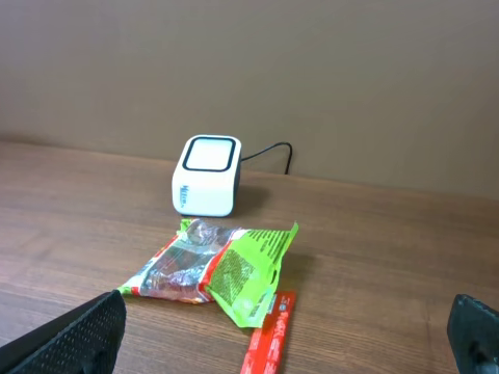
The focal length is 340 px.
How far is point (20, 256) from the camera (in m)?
0.40
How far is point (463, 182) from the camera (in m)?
0.58
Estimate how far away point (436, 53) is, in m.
0.50
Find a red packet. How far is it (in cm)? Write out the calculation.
Pixel: (267, 338)
Edges: (256, 329), (283, 338)
Size in the image = √((283 − 256)² + (338 − 329)²) = 28 px
Physical size ≈ 2.7 cm
Depth = focal length × physical size / size in the image = 340 × 2.7 / 28 = 32.8 cm
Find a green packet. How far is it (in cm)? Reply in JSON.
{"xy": [217, 264], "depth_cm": 33.2}
